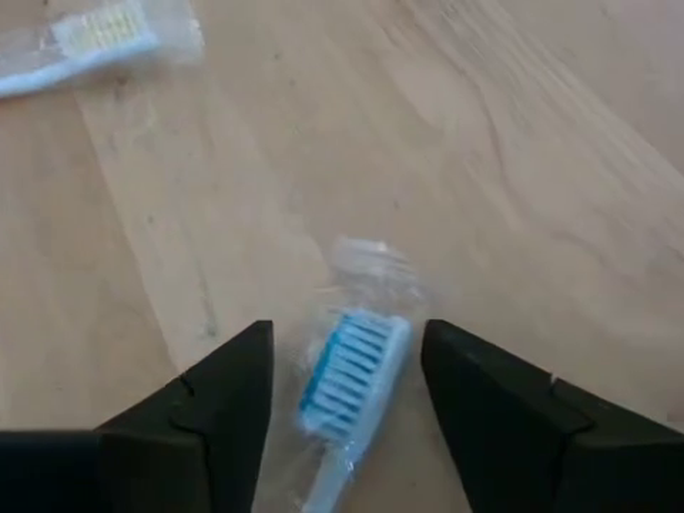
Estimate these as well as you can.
- What's the depth to the white toothbrush at (366, 349)? A rough figure will do. Answer in a sentence.
- The white toothbrush at (366, 349) has a depth from the camera of 95 mm.
